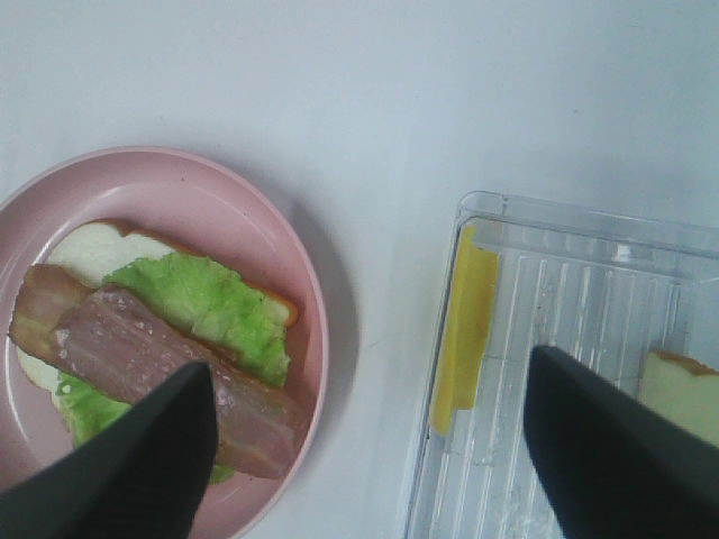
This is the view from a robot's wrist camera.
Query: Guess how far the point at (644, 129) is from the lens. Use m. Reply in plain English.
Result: From the viewpoint of this photo, the point at (644, 129) is 0.303 m away.
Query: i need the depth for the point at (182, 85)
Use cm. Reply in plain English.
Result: The estimated depth of the point at (182, 85) from the camera is 32.8 cm.
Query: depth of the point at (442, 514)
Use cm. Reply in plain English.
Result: Along the camera's viewing axis, the point at (442, 514) is 29.0 cm out.
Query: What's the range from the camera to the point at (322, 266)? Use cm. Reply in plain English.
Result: From the viewpoint of this photo, the point at (322, 266) is 30.9 cm away.
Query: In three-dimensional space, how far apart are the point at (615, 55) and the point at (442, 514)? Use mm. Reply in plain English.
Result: The vector from the point at (615, 55) to the point at (442, 514) has a length of 261 mm.
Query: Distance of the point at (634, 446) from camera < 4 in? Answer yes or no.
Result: yes
